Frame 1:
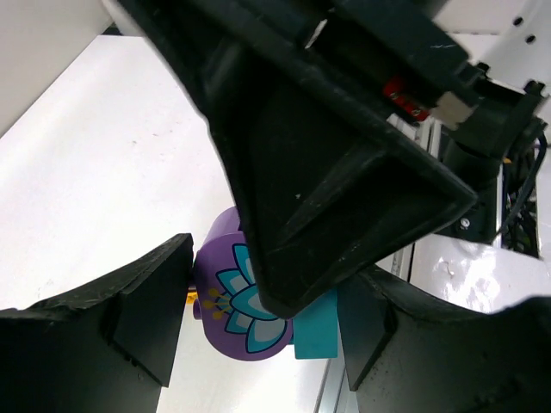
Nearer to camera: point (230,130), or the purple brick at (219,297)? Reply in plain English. Point (230,130), it seems.
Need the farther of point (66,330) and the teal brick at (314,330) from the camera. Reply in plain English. The teal brick at (314,330) lies farther out.
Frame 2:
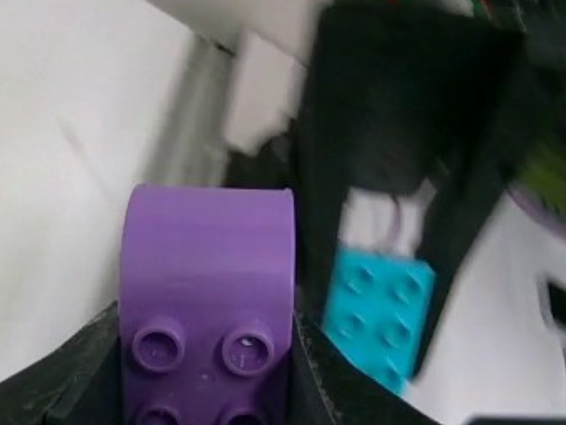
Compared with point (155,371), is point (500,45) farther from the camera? yes
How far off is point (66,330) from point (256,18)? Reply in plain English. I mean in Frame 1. Around 6.8 centimetres, point to point.
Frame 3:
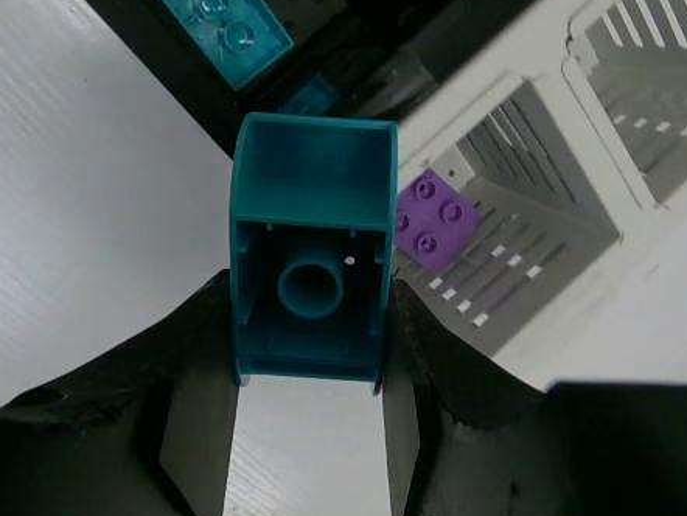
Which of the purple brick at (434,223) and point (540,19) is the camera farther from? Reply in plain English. The purple brick at (434,223).
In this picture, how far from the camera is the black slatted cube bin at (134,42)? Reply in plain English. Around 15.2 centimetres.
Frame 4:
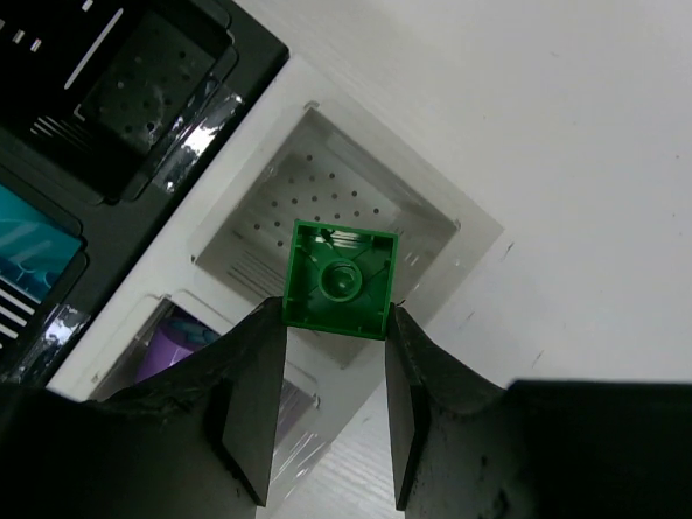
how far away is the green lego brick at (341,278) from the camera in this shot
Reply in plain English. It's about 14.6 centimetres away.
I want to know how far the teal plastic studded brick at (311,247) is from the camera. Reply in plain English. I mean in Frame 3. Its depth is about 13.3 centimetres.
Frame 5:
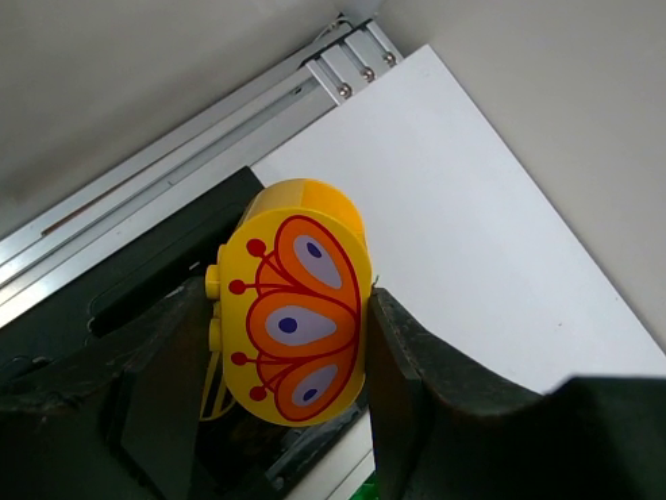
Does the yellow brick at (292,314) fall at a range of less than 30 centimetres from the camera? yes
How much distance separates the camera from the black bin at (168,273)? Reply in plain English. 19.6 centimetres, roughly.
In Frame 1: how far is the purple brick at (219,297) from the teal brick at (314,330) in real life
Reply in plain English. 4.1 centimetres
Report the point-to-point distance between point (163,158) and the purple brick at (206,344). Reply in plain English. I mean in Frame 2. Estimated: 50.7 centimetres.
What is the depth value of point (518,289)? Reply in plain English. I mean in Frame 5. I'd say 43.4 centimetres.
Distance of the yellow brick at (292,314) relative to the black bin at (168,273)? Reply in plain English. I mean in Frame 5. Straight line: 7.8 centimetres.
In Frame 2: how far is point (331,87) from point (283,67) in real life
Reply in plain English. Just about 59.7 centimetres.
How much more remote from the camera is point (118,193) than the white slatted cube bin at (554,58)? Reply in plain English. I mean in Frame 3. About 9.7 centimetres further away.
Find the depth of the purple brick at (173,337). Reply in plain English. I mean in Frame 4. 22.5 centimetres from the camera.
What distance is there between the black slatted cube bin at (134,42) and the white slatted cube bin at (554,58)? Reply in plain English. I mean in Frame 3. Roughly 12.6 centimetres.
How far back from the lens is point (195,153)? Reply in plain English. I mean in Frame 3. It's roughly 29.0 centimetres from the lens.
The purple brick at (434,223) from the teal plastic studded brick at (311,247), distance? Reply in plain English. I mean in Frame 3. 11.9 centimetres or so.
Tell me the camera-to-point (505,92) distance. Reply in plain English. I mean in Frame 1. Its depth is about 30.3 centimetres.
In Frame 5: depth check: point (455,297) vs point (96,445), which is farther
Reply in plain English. Point (455,297) is deeper.
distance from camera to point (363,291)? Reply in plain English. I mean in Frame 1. Roughly 9.7 centimetres.
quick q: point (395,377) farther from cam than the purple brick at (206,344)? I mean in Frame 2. yes
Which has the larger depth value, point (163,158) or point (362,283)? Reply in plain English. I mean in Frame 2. The more distant is point (163,158).
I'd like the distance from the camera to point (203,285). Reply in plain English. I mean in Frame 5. Estimated at 13.9 centimetres.
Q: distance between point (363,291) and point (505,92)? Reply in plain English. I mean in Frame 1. The distance is about 30.5 centimetres.
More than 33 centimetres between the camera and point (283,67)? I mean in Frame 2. yes
